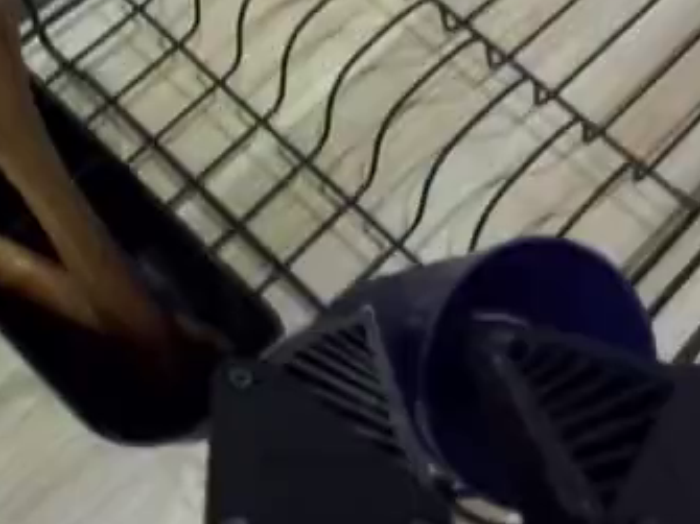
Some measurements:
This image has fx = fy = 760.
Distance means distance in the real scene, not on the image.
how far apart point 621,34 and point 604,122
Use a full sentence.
The actual distance between point 621,34 and point 604,122 is close to 0.053 m.
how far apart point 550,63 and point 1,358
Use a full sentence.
The actual distance between point 550,63 and point 1,358 is close to 0.297 m.
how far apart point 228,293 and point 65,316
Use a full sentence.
The actual distance between point 228,293 and point 65,316 is close to 0.048 m.
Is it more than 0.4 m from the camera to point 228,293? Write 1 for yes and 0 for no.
0
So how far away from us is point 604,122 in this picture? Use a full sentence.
The image puts point 604,122 at a depth of 0.391 m.
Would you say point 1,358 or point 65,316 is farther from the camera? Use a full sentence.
Of point 1,358 and point 65,316, the more distant from the viewpoint is point 1,358.
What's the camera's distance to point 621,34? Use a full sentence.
The distance from the camera to point 621,34 is 0.410 m.
